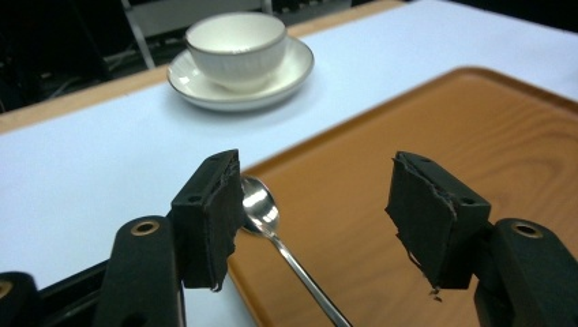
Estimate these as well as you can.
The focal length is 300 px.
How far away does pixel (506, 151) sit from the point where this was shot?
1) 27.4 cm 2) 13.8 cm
1) 27.4 cm
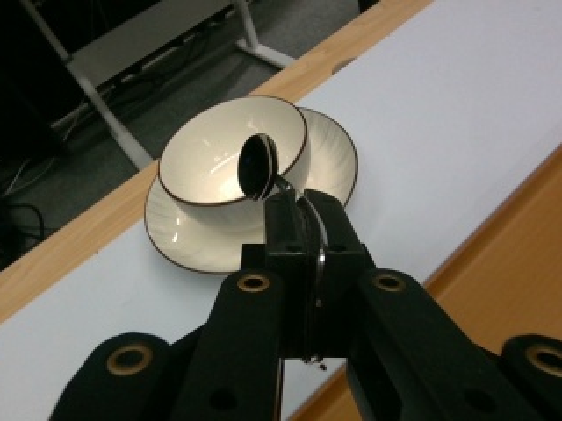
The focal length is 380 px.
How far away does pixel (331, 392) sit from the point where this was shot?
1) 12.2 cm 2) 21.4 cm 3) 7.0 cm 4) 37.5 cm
2) 21.4 cm
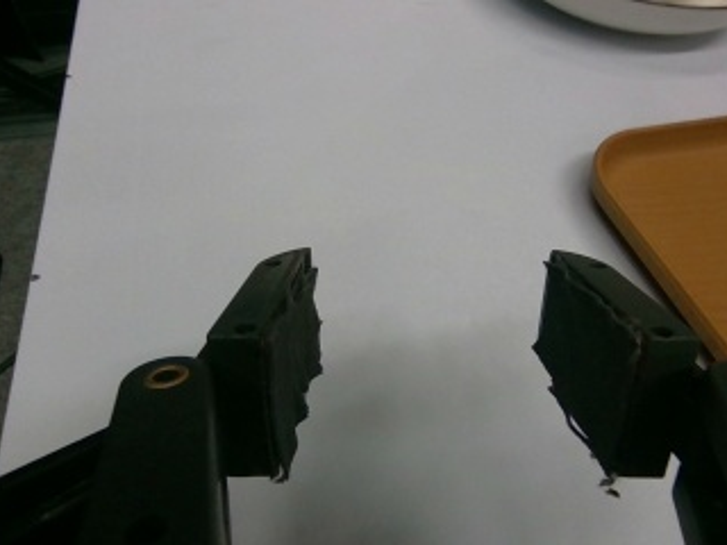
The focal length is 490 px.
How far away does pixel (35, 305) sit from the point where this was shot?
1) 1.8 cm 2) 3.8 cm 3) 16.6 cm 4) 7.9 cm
3) 16.6 cm
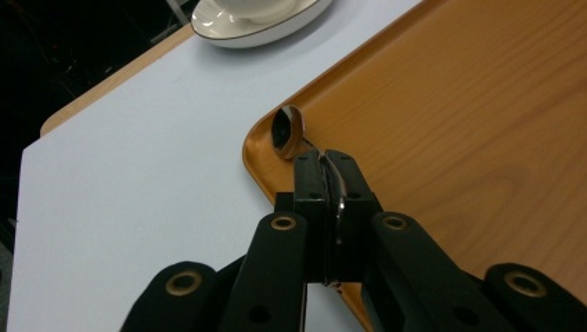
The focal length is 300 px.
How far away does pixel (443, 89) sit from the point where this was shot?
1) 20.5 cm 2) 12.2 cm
1) 20.5 cm
